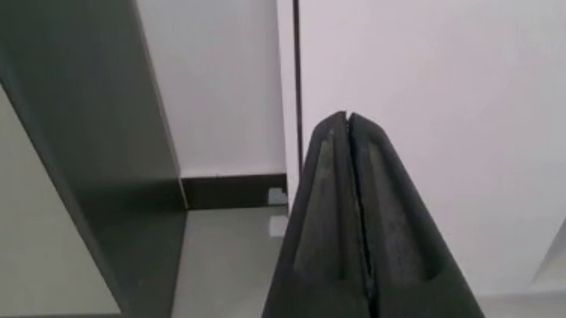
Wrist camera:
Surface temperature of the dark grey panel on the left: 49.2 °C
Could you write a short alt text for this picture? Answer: A black robot gripper points toward plain white panels, with a dark grey panel on the left.
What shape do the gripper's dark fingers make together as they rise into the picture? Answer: A tapering, wedge-like point
What's the camera's distance to the spot @ (x=210, y=273) (centimeters)? Answer: About 71.2 centimetres
Let me check the distance from the spot @ (x=210, y=273) to the dark skirting board @ (x=230, y=192). In centimeters, please. Answer: About 13.0 centimetres
What's the camera's distance to the dark skirting board @ (x=230, y=192) (centimeters)? Answer: About 77.6 centimetres
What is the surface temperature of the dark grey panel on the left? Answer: The dark grey panel's surface temperature is 49.2 °C.
Which is closer: the spot at (x=168, y=226), the spot at (x=314, y=115)? Answer: The spot at (x=314, y=115)
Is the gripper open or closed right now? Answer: The gripper is closed, with its two fingers pressed together.
